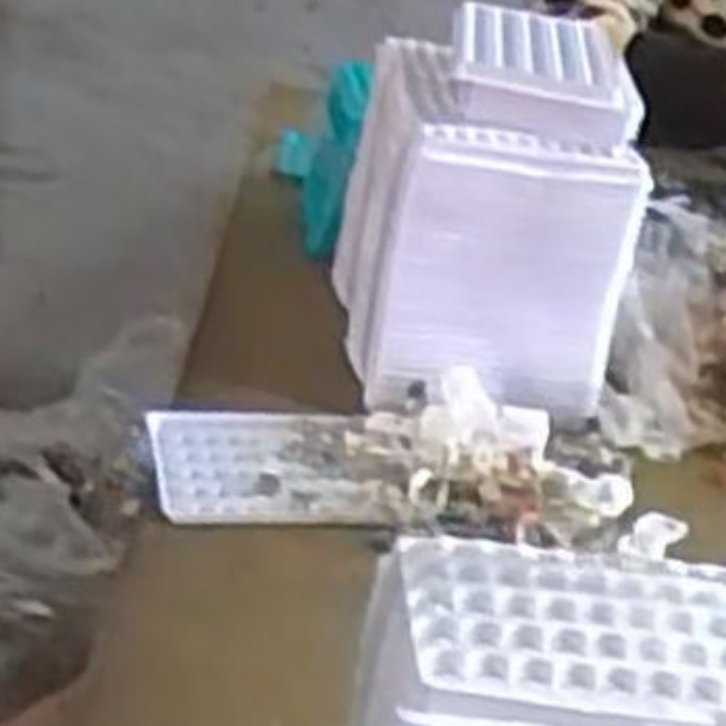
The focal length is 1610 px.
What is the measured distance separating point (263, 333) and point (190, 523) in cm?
34.1

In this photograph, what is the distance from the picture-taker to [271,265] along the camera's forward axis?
109.6cm

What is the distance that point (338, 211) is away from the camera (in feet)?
3.350

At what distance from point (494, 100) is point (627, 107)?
0.069 m

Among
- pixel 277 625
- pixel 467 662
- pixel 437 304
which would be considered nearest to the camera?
pixel 467 662

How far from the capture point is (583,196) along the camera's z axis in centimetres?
82.4

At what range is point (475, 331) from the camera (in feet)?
2.807

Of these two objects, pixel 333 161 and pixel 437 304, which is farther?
pixel 333 161

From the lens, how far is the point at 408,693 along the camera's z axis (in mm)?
403

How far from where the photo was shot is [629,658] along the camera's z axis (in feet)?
1.415

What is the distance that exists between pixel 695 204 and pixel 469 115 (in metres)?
0.462

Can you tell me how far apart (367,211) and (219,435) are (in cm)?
17.8

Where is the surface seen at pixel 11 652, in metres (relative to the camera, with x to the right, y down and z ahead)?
(-0.337, 0.277, 1.613)

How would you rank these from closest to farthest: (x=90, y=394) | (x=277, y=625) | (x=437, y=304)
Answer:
(x=277, y=625)
(x=437, y=304)
(x=90, y=394)

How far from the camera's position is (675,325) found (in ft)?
3.072

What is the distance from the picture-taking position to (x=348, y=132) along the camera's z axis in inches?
39.56

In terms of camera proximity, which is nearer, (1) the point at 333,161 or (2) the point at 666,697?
(2) the point at 666,697

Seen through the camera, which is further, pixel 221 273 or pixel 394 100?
pixel 221 273

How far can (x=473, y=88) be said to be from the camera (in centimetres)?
82.1

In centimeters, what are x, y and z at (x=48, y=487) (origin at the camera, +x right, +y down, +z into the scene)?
(-30.7, 12.1, 162.4)

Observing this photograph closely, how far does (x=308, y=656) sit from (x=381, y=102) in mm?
345

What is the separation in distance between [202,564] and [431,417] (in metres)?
0.172

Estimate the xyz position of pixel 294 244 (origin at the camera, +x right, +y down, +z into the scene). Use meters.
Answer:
(-0.046, -0.080, 1.089)
